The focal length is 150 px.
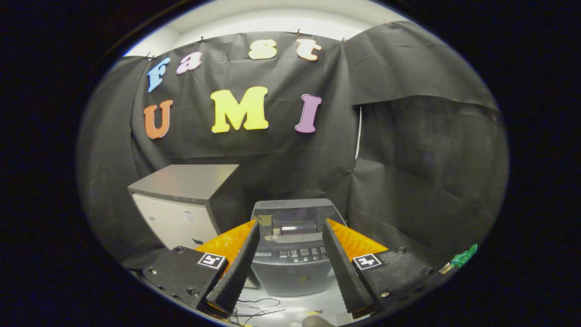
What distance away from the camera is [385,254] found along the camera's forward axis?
0.065m

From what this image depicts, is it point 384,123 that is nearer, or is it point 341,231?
point 341,231

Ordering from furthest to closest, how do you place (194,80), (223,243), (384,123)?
(384,123) → (194,80) → (223,243)

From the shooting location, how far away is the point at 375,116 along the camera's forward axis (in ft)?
2.556

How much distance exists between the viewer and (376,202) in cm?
85.7

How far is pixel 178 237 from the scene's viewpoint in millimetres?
260

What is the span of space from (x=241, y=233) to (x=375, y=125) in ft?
3.138

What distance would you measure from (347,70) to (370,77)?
21.0 centimetres

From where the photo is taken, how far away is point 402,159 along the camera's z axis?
67.3 cm

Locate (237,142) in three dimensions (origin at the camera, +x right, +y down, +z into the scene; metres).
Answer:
(-0.333, -0.178, 0.813)

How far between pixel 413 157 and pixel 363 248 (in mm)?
796

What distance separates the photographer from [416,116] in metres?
0.516

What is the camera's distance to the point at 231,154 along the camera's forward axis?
0.842m

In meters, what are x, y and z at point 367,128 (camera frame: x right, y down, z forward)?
(0.474, -0.304, 0.855)

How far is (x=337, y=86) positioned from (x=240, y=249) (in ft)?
3.400

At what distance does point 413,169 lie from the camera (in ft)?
2.022

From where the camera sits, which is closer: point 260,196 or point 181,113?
point 181,113
